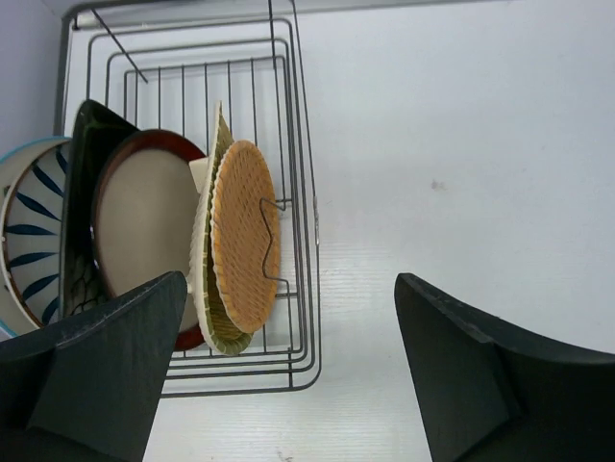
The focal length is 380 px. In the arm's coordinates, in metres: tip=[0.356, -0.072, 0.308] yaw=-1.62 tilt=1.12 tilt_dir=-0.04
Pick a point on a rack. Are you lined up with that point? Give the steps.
Rack: pixel (311, 289)
Going straight down, the gripper lands at: (307, 310)
Offset right in the picture ≈ 0.005 m
Offset up in the picture ≈ 0.024 m
Picture right, in the arm's axes = (cos(yaw), sin(yaw)) = (cos(-1.62), sin(-1.62)) = (-0.049, -0.999)
Picture up, in the arm's axes = (-sin(yaw), cos(yaw)) = (0.999, -0.049)
Move = offset right × picture right + offset up × picture up = 0.005 × (-0.049, -0.999) + 0.024 × (0.999, -0.049) = (0.024, -0.006) m
New position = tip + move = (0.356, -0.072) + (0.024, -0.006) = (0.380, -0.078) m
Distance to move = √(0.024² + (-0.006)²) = 0.025 m
Lined up (within 0.02 m)? 0.025 ≥ 0.02, so no
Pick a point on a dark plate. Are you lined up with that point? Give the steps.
Dark plate: pixel (85, 220)
Going straight down, the gripper lands at: (307, 310)
Offset right in the picture ≈ -0.154 m
Offset up in the picture ≈ 0.053 m
Picture right, in the arm's axes = (cos(yaw), sin(yaw)) = (cos(-1.62), sin(-1.62)) = (-0.049, -0.999)
Picture up, in the arm's axes = (-sin(yaw), cos(yaw)) = (0.999, -0.049)
Move = offset right × picture right + offset up × picture up = -0.154 × (-0.049, -0.999) + 0.053 × (0.999, -0.049) = (0.060, 0.151) m
New position = tip + move = (0.356, -0.072) + (0.060, 0.151) = (0.416, 0.079) m
Distance to move = √(0.060² + 0.151²) = 0.162 m
Lined up (within 0.02 m)? 0.162 ≥ 0.02, so no
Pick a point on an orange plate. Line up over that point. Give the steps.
Orange plate: pixel (245, 235)
Going straight down, the gripper lands at: (307, 310)
Offset right in the picture ≈ -0.053 m
Offset up in the picture ≈ 0.061 m
Picture right, in the arm's axes = (cos(yaw), sin(yaw)) = (cos(-1.62), sin(-1.62)) = (-0.049, -0.999)
Picture up, in the arm's axes = (-sin(yaw), cos(yaw)) = (0.999, -0.049)
Move = offset right × picture right + offset up × picture up = -0.053 × (-0.049, -0.999) + 0.061 × (0.999, -0.049) = (0.064, 0.050) m
New position = tip + move = (0.356, -0.072) + (0.064, 0.050) = (0.420, -0.022) m
Distance to move = √(0.064² + 0.050²) = 0.081 m
Lined up already (within 0.02 m)? 0.081 ≥ 0.02, so no
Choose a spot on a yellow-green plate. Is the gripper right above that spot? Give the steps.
Yellow-green plate: pixel (218, 322)
Going straight down, the gripper lands at: (307, 310)
Offset right in the picture ≈ -0.067 m
Offset up in the picture ≈ -0.015 m
Picture right, in the arm's axes = (cos(yaw), sin(yaw)) = (cos(-1.62), sin(-1.62)) = (-0.049, -0.999)
Picture up, in the arm's axes = (-sin(yaw), cos(yaw)) = (0.999, -0.049)
Move = offset right × picture right + offset up × picture up = -0.067 × (-0.049, -0.999) + (-0.015) × (0.999, -0.049) = (-0.012, 0.068) m
New position = tip + move = (0.356, -0.072) + (-0.012, 0.068) = (0.344, -0.004) m
Distance to move = √((-0.012)² + 0.068²) = 0.069 m
Lined up (within 0.02 m)? 0.069 ≥ 0.02, so no
